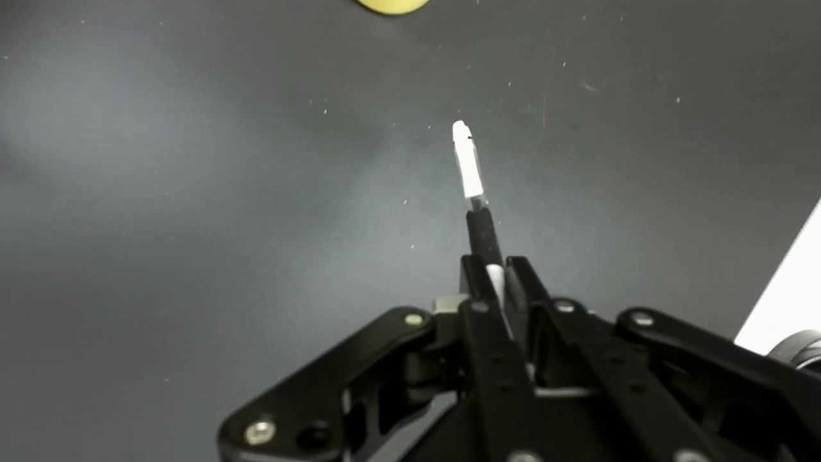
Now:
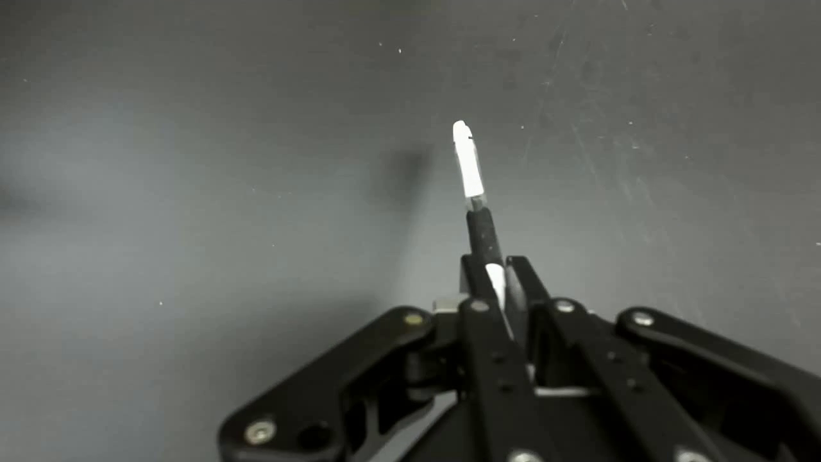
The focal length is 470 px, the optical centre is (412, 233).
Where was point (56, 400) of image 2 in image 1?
out of view
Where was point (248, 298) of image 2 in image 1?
[138, 270]
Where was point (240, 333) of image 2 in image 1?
[126, 293]
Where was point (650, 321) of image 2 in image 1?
on the gripper
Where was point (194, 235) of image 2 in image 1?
[110, 214]
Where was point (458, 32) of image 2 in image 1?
[381, 104]
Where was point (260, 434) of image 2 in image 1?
on the gripper
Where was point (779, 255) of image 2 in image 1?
hidden
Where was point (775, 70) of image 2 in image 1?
[651, 208]
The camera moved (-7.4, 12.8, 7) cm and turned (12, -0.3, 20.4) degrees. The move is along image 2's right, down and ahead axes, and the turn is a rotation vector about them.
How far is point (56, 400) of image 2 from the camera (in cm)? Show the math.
Same point in image 1: out of view, so can't triangulate
Estimated depth ≈ 22.1 cm
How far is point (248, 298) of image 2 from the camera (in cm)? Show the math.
Same point in image 1: (138, 270)
Lens distortion: small
With the camera's turn undone = (138, 270) rotated by (-12, 0.3, -20.4) degrees = (174, 470)
Disparity in y = 470 - 298 = 172 px
Pixels from centre = 470 - 233 = 237 px
Depth = (focal length · move down - pixels from centre · move ahead) / disparity = (470 · 12.8 - 237 · 7) / 172 = (6016 - 1659) / 172 = 4357 / 172 = 25.3 cm
